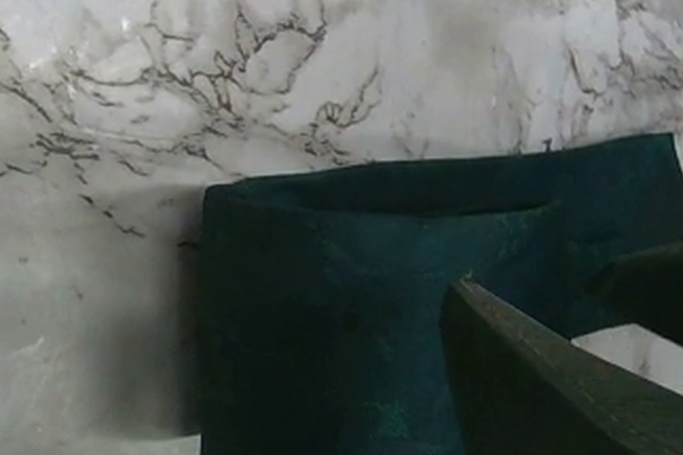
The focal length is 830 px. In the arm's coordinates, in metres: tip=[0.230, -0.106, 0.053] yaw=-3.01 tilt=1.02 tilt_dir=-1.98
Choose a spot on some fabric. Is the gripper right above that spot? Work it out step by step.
Fabric: pixel (328, 269)
Going straight down, the gripper lands at: (90, 274)
Offset right in the image ≈ 0.027 m
Offset up in the image ≈ 0.004 m
Image right, in the arm's axes = (cos(yaw), sin(yaw)) = (cos(-3.01), sin(-3.01)) = (-0.991, -0.131)
Image up, in the arm's axes = (-sin(yaw), cos(yaw)) = (0.131, -0.991)
Move = offset right * image right + offset up * image up = 0.027 * (-0.991, -0.131) + 0.004 * (0.131, -0.991) = (-0.026, -0.008) m
Goal = tip + move = (0.230, -0.106) + (-0.026, -0.008) = (0.204, -0.114) m
Distance to move = sqrt((-0.026)^2 + (-0.008)^2) = 0.027 m
Lined up (within 0.02 m)? 0.027 >= 0.02, so no
